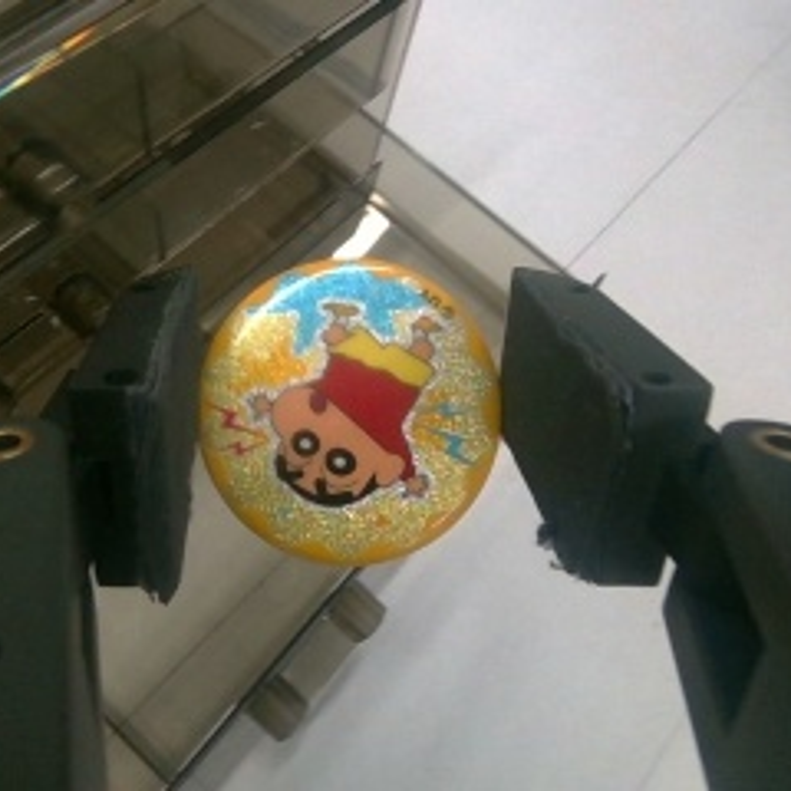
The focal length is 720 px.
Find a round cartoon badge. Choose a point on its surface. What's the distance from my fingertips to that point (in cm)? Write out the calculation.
Where the fingertips would meet: pixel (338, 364), depth ≈ 10.8 cm
Round cartoon badge: pixel (347, 383), depth ≈ 9.2 cm
Forward = object depth − fingertip depth = 9.2 − 10.8 = -1.6 cm
Right of the fingertips ≈ 0.1 cm
Down from the fingertips ≈ 0.3 cm
Distance = √(forward² + right² + down²) = √((-1.6)² + 0.1² + 0.3²) = 1.6 cm
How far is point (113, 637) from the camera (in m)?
0.157
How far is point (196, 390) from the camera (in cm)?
9.9
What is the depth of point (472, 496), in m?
0.094
